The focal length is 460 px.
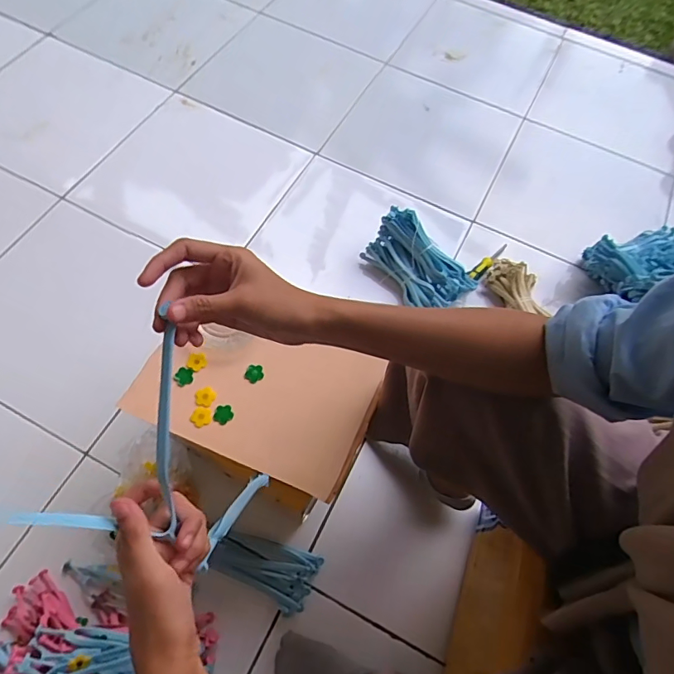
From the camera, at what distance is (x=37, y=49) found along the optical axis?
108.3 cm

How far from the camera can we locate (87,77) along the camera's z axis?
1.120 metres

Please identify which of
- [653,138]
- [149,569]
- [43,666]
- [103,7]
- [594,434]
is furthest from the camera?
[653,138]

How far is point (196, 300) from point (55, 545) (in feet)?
2.043

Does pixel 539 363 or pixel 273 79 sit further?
pixel 273 79

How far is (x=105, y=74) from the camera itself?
1.115 m

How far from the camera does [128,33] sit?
1.163 meters

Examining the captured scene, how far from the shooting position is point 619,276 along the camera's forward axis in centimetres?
83.2

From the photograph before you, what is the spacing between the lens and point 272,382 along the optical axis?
22.76 inches

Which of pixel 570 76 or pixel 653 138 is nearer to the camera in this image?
pixel 570 76

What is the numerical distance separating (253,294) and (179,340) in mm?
63

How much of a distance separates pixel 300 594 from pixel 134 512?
0.483 metres

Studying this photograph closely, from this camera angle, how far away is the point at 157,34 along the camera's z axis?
116.5 cm

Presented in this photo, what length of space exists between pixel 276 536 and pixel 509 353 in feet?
1.702

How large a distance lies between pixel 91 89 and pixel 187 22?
295mm

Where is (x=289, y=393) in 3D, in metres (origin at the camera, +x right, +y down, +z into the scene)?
(-0.059, 0.070, 0.575)

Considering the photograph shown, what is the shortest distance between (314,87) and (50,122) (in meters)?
0.714

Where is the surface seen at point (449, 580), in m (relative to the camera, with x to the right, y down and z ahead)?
(0.173, 0.374, 0.713)

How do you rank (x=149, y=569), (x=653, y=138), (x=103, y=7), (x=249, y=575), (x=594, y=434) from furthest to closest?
(x=653, y=138) → (x=103, y=7) → (x=249, y=575) → (x=594, y=434) → (x=149, y=569)

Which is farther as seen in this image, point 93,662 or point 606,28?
point 606,28

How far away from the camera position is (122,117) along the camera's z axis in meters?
1.189

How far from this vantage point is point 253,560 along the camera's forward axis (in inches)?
27.44

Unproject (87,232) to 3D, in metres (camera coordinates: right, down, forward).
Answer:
(-0.513, -0.215, 0.951)
